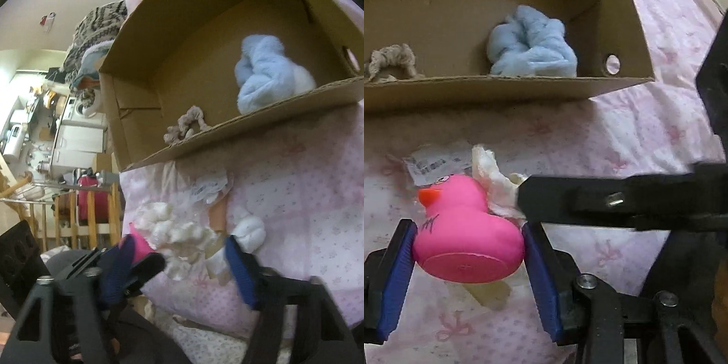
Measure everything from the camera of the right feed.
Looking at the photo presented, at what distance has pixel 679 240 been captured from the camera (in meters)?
0.266

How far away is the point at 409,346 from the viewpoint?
0.498 ft

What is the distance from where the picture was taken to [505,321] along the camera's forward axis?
0.183 metres

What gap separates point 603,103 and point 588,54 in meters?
0.057

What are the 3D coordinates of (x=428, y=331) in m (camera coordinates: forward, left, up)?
(0.162, 0.072, -0.103)

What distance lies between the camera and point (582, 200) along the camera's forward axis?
0.099 metres

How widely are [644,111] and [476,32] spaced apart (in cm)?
22.0

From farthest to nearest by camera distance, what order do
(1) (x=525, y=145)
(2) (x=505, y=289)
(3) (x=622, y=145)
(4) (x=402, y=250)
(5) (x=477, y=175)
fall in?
(3) (x=622, y=145)
(1) (x=525, y=145)
(2) (x=505, y=289)
(5) (x=477, y=175)
(4) (x=402, y=250)

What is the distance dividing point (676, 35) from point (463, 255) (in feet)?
1.720

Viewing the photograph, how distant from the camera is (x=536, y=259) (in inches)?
3.79

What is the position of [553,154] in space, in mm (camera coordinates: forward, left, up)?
(259, -7, 25)

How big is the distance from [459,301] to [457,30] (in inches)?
9.24

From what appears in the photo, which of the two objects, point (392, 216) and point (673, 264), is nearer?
point (392, 216)

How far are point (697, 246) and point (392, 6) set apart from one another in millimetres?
369

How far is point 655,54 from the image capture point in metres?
0.412

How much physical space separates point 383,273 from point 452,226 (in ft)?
0.099

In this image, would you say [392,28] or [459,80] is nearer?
[459,80]

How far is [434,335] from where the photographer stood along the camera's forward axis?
16.3 centimetres

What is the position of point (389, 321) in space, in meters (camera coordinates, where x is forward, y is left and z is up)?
(0.064, 0.040, -0.040)

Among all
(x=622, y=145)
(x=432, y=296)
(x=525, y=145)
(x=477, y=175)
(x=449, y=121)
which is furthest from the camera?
(x=622, y=145)

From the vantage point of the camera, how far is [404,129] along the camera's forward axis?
203 millimetres

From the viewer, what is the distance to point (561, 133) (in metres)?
0.270

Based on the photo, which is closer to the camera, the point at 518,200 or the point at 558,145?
the point at 518,200
